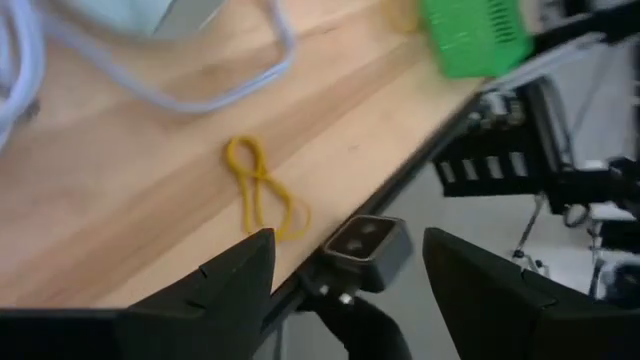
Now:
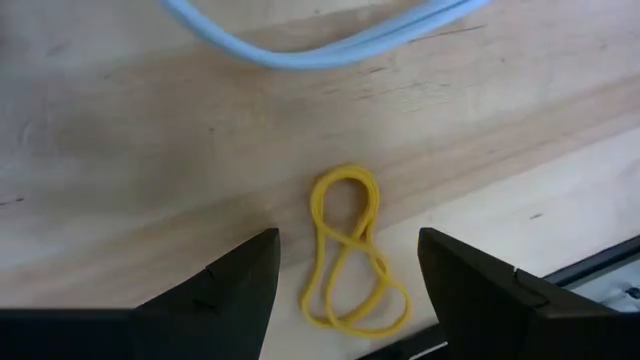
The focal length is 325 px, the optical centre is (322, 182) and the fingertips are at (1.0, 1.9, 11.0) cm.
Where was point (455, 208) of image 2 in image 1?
[309, 149]
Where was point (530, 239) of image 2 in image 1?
[357, 162]
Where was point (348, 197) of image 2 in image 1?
[246, 152]
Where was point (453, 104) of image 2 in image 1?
[280, 97]
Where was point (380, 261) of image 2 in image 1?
[280, 185]
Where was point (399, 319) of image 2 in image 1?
[307, 223]
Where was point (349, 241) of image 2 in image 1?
[257, 176]
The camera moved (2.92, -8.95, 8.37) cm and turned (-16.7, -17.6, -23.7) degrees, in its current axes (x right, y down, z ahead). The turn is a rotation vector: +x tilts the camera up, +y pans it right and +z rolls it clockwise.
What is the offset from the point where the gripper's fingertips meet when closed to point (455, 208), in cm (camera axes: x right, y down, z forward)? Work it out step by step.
Match in image 1: (309, 149)
Lens distortion: small
Corrected for the turn = (309, 149) rotated by (16.7, 17.6, 23.7) degrees = (450, 65)
Parallax in y = 65 − 208 = -143 px
Pixels from centre = 65 − 182 = -117 px
Depth = (focal length × move down − pixels from centre × move ahead) / parallax = (325 × (-8.95) − (-117) × 8.37) / (-143) = (-2908.75 − (-979.29)) / (-143) = -1929.46 / (-143) = 13.5 cm
Right of the camera = (x − centre x) × depth / focal length = (455 − 322) × 13.5 / 325 = 5.5 cm
Down from the camera = (y − centre y) × depth / focal length = (208 − 182) × 13.5 / 325 = 1.1 cm
From the fingertips = (right, down, depth) − fingertips = (5.5, 1.1, 13.5) − (1.0, 1.9, 11.0) = (4.5, -0.8, 2.5) cm
Would closing now pinch that exact spot? no
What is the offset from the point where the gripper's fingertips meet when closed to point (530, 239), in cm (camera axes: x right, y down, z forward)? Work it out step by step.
Match in image 1: (357, 162)
Lens distortion: small
Corrected for the turn = (357, 162) rotated by (16.7, 17.6, 23.7) degrees = (496, 99)
Parallax in y = 99 − 239 = -140 px
Pixels from centre = 99 − 182 = -83 px
Depth = (focal length × move down − pixels from centre × move ahead) / parallax = (325 × (-8.95) − (-83) × 8.37) / (-140) = (-2908.75 − (-694.71)) / (-140) = -2214.04 / (-140) = 15.8 cm
Right of the camera = (x − centre x) × depth / focal length = (530 − 322) × 15.8 / 325 = 10.1 cm
Down from the camera = (y − centre y) × depth / focal length = (239 − 182) × 15.8 / 325 = 2.8 cm
From the fingertips = (right, down, depth) − fingertips = (10.1, 2.8, 15.8) − (1.0, 1.9, 11.0) = (9.1, 0.9, 4.8) cm
Would closing now pinch that exact spot? no
